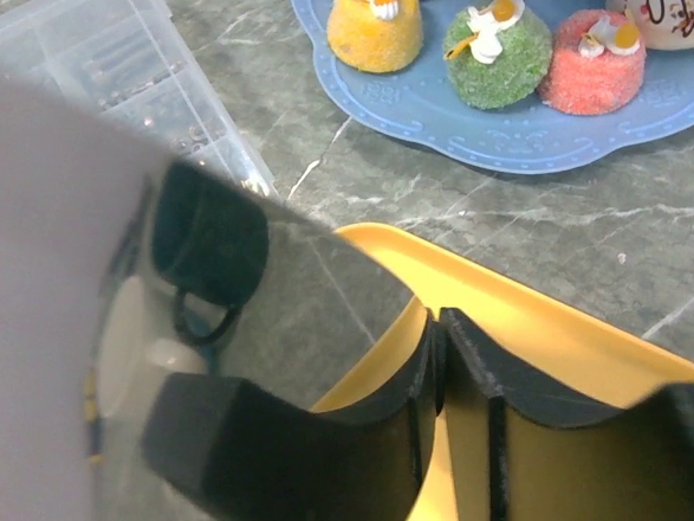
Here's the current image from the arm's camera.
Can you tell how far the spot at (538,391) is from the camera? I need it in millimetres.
It's 78 mm away.
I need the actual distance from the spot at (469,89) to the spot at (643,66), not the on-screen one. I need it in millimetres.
Roughly 90 mm.
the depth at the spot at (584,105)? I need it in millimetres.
Looks like 256 mm.
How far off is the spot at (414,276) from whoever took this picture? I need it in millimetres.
Around 245 mm.
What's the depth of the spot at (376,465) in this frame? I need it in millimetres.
It's roughly 72 mm from the lens.
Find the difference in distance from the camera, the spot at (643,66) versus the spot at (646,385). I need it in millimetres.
Just about 40 mm.
